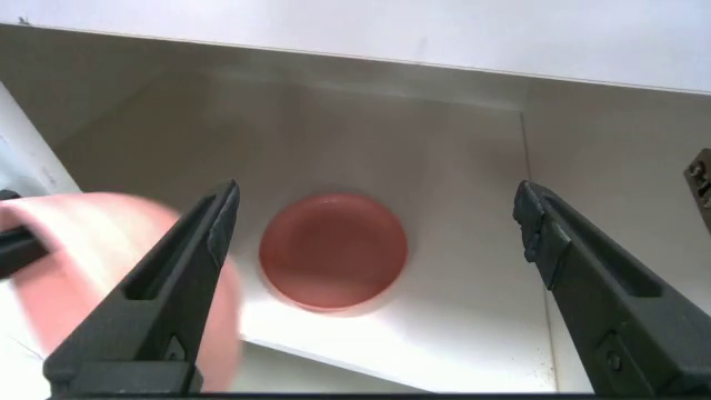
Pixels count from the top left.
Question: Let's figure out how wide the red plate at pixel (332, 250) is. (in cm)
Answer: 16.0 cm

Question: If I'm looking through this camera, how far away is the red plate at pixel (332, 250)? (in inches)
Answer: 15.7 in

